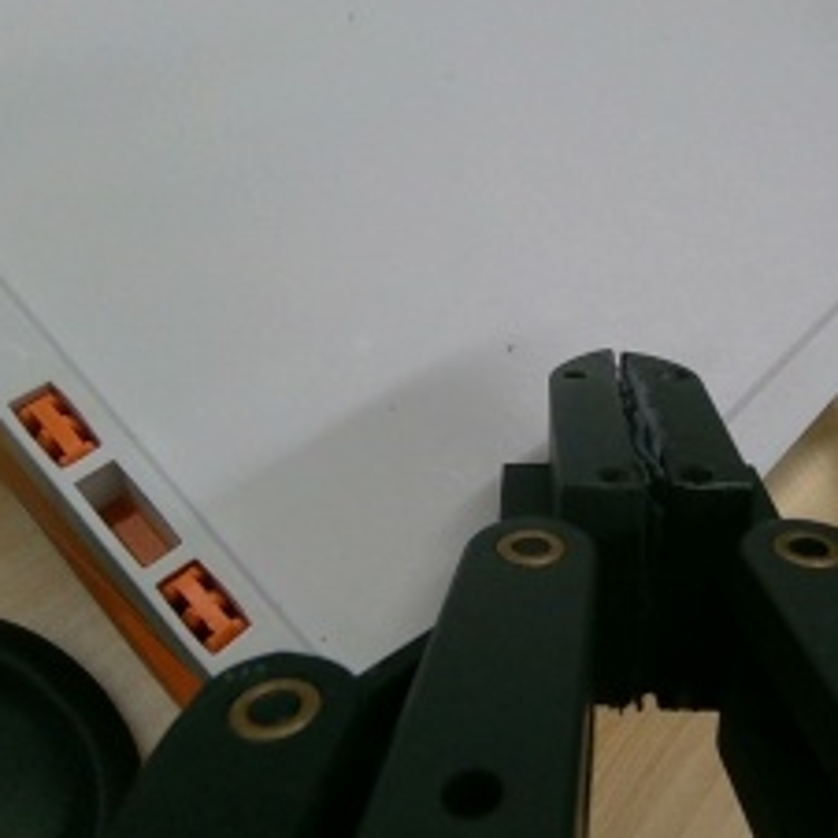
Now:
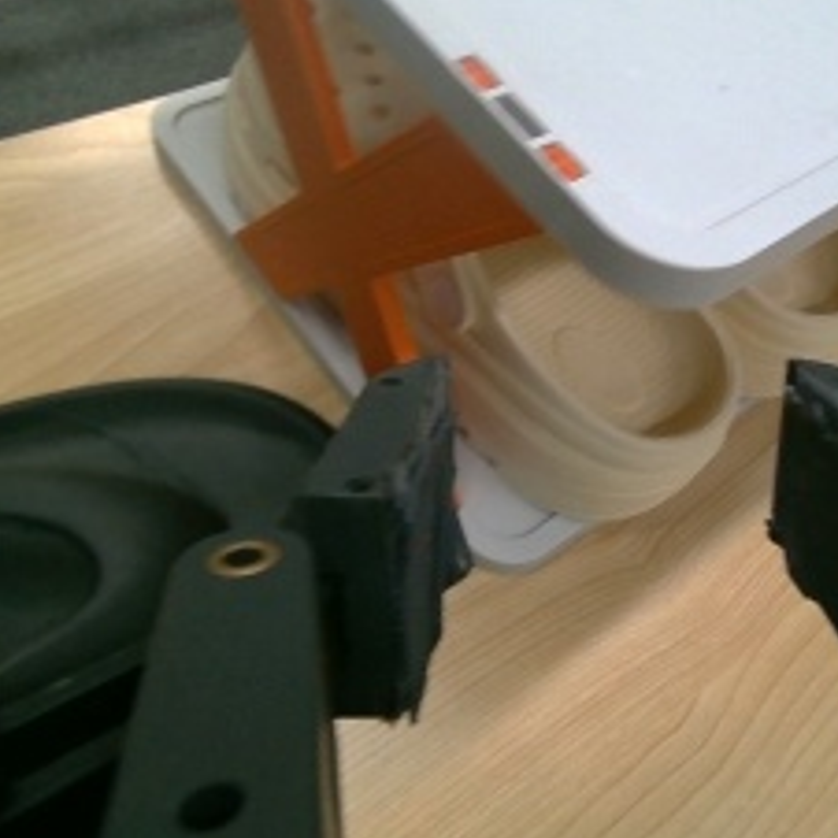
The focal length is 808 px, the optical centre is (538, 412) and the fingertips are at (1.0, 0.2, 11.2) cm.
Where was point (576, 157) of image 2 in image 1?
[226, 592]
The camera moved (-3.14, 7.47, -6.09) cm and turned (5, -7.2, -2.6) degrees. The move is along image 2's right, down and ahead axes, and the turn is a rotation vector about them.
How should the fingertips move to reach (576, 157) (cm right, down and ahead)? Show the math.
Same point in image 1: (226, 592)
Lens distortion: small
With the camera's turn undone = (226, 592) rotated by (-5, 7.2, 2.6) degrees = (323, 647)
Shift in y = 647 - 157 = 490 px
Pixels from centre = 647 - 412 = 235 px
Depth = (focal length * move down - pixels from centre * move ahead) / shift = (808 * 7.47 - 235 * (-6.09)) / 490 = (6035.76 - (-1431.15)) / 490 = 7466.91 / 490 = 15.2 cm
Right of the camera = (x - centre x) * depth / focal length = (576 - 538) * 15.2 / 808 = 0.7 cm
Down from the camera = (y - centre y) * depth / focal length = (157 - 412) * 15.2 / 808 = -4.8 cm
Offset = (right, down, depth) - fingertips = (0.7, -4.8, 15.2) - (1.0, 0.2, 11.2) = (-0.3, -5.0, 4.0) cm
If I closed now, would that point be between the fingertips? no
